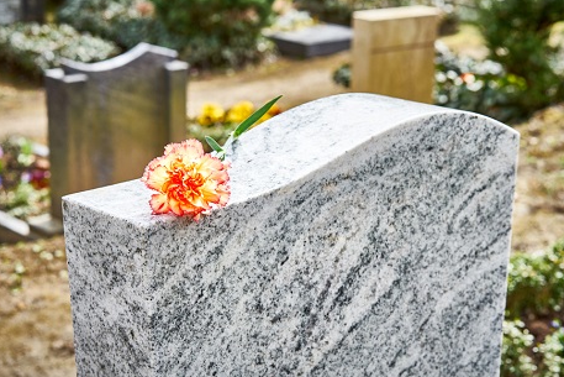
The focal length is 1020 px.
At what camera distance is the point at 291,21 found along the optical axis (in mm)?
12909

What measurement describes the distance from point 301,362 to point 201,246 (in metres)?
0.50

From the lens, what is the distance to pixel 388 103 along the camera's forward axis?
2.92m

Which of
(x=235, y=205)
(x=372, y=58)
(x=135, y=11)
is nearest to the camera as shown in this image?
(x=235, y=205)

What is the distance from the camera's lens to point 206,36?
1166 cm

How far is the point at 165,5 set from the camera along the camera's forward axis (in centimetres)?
1168

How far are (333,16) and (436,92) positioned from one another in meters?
5.45

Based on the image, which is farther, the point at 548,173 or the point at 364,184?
the point at 548,173

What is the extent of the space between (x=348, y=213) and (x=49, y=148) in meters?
4.29

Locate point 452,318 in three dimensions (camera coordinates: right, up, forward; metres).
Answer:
(0.51, -0.39, 3.02)

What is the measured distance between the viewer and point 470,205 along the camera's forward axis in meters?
2.98

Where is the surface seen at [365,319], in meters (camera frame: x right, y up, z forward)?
(0.23, -0.36, 2.80)

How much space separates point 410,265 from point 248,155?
564 mm

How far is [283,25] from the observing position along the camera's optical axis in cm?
1278

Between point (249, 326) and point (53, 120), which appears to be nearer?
point (249, 326)

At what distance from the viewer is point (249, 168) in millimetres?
2624

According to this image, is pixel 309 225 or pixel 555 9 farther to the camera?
pixel 555 9

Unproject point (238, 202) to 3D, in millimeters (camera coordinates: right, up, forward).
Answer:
(-103, -32, 2420)

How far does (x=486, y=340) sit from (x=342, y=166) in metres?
0.91

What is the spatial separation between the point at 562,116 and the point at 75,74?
12.9ft

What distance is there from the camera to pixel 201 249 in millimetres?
2381

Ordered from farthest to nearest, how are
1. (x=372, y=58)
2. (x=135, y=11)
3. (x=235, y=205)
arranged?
(x=135, y=11)
(x=372, y=58)
(x=235, y=205)

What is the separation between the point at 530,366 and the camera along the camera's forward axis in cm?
385
